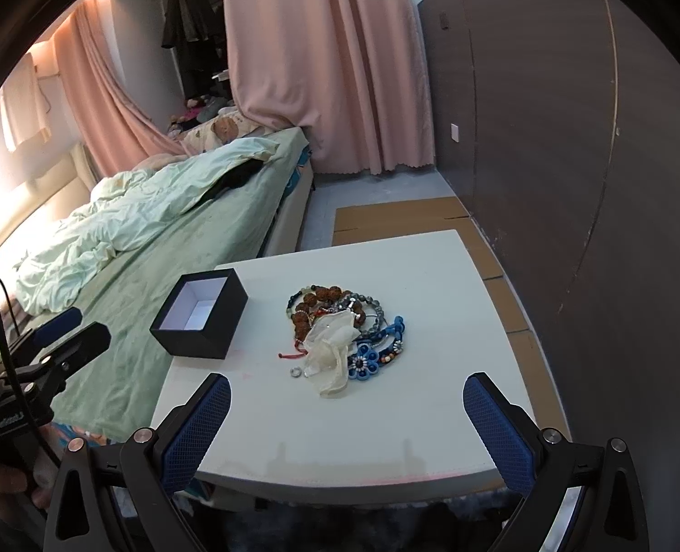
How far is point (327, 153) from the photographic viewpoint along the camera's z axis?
5.323ft

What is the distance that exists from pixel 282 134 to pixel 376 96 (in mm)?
569

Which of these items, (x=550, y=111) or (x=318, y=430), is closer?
(x=318, y=430)

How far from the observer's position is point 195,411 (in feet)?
0.246

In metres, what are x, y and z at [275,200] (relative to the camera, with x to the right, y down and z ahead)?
(-0.217, -0.256, 0.909)

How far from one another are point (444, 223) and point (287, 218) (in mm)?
704

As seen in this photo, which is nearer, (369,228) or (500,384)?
(500,384)

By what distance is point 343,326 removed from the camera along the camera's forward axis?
0.281 meters

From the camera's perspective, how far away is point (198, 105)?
2006 mm

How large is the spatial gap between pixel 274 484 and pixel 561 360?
731 millimetres

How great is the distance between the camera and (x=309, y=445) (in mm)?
226

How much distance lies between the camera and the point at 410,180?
5.349 ft

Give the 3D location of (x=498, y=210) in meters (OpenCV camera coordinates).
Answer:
(0.585, -0.254, 0.907)

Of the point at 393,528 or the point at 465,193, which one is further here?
the point at 465,193

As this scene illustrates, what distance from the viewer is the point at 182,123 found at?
72.79 inches

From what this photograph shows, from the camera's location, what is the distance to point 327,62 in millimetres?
1215

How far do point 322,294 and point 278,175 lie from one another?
2.512ft

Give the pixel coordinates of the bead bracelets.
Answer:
[323, 302]
